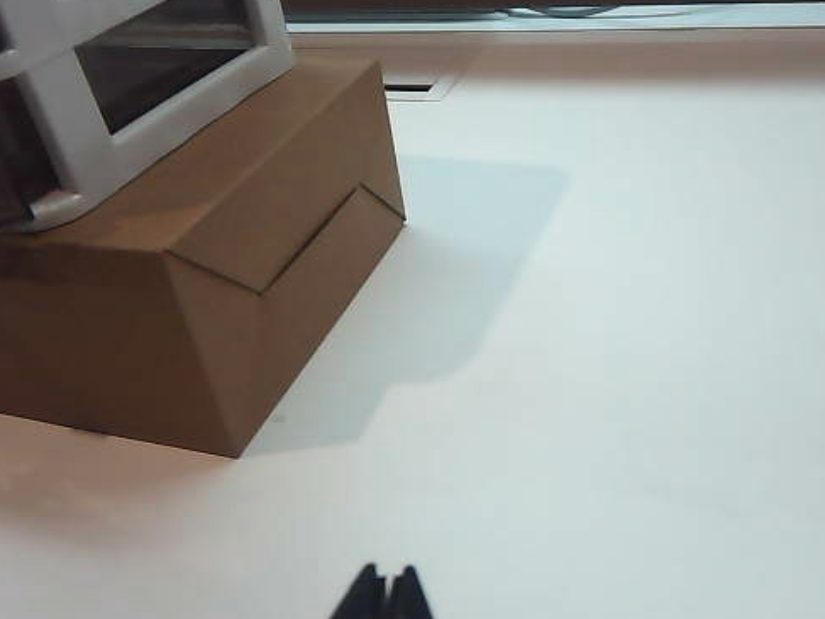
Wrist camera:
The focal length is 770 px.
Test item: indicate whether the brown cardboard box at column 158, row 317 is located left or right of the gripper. left
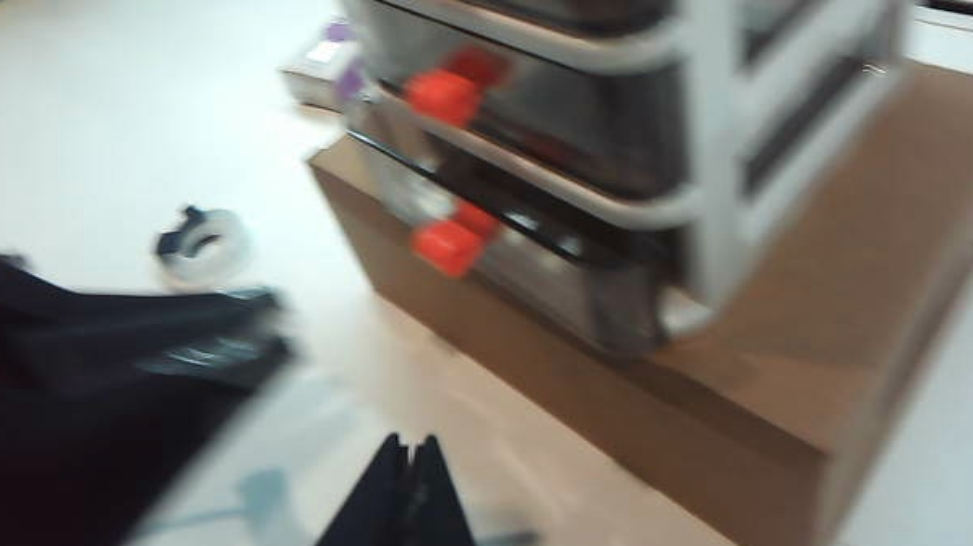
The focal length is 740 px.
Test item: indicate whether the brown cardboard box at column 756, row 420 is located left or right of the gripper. right
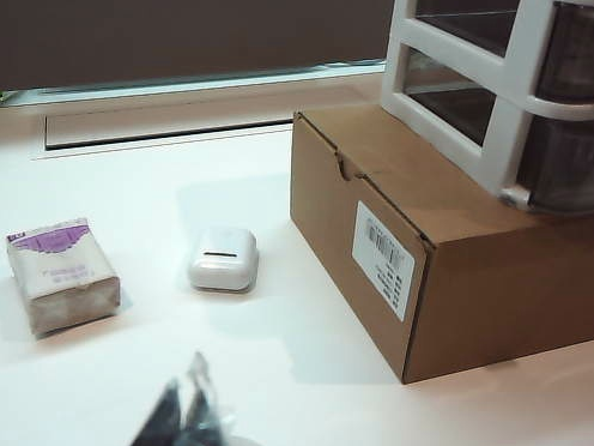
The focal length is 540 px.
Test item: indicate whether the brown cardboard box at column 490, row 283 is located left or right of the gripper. right
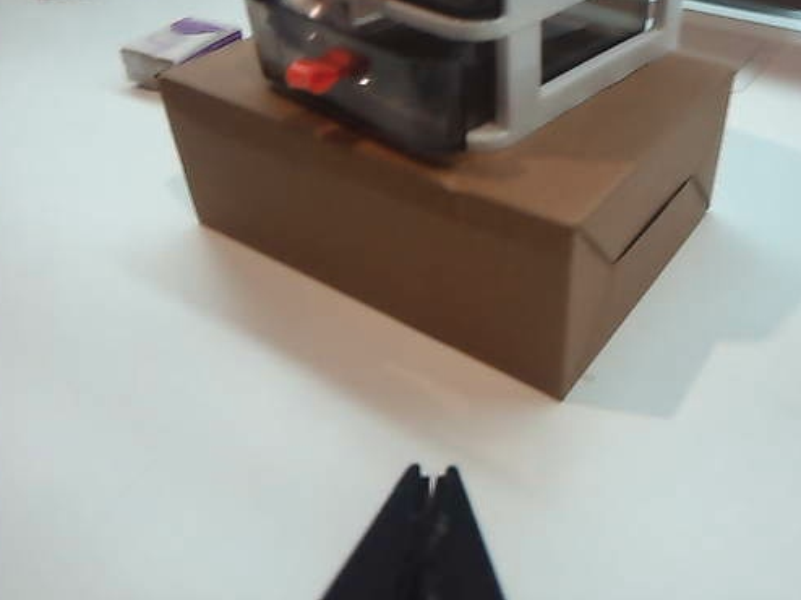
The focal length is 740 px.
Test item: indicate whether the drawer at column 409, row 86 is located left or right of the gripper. left
